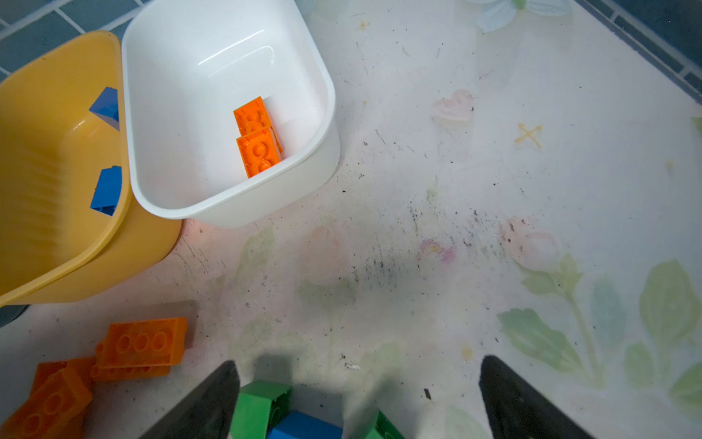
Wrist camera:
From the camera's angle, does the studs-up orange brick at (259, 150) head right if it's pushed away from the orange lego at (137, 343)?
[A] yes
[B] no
[A]
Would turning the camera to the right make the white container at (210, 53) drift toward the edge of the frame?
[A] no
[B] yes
[B]
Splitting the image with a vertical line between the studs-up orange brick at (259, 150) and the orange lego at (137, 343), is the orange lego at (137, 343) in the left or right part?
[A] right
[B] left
[B]
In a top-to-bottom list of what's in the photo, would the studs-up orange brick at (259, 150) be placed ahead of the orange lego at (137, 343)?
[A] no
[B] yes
[B]
